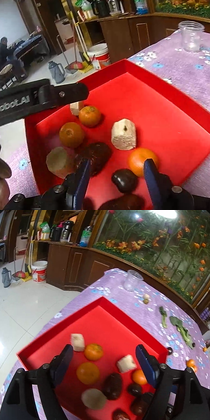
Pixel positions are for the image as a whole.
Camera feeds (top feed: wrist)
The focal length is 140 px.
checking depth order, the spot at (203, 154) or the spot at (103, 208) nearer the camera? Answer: spot at (103, 208)
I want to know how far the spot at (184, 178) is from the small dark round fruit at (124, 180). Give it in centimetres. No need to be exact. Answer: 7
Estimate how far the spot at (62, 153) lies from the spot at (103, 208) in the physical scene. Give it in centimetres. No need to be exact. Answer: 8
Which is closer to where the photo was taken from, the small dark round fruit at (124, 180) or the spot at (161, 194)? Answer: spot at (161, 194)
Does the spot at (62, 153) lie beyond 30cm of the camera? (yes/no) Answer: No.
